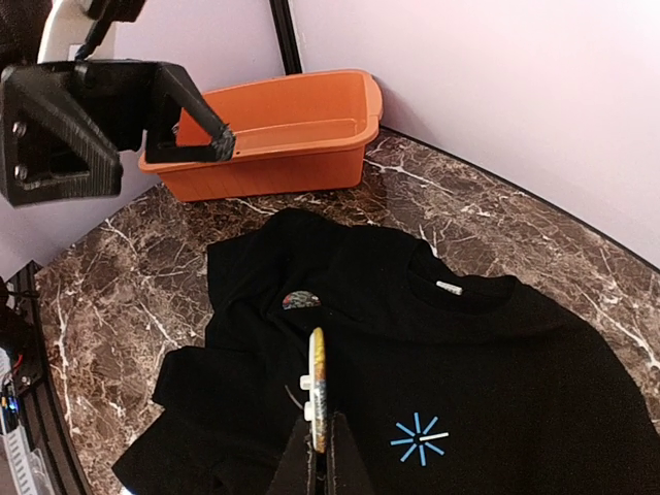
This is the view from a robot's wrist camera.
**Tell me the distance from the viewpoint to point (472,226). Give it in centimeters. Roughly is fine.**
45 cm

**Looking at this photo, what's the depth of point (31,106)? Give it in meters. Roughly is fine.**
0.10 m

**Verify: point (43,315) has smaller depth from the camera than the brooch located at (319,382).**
No

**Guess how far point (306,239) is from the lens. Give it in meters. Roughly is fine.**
0.46 m

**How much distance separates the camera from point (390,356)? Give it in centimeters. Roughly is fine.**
35 cm

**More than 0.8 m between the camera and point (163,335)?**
No

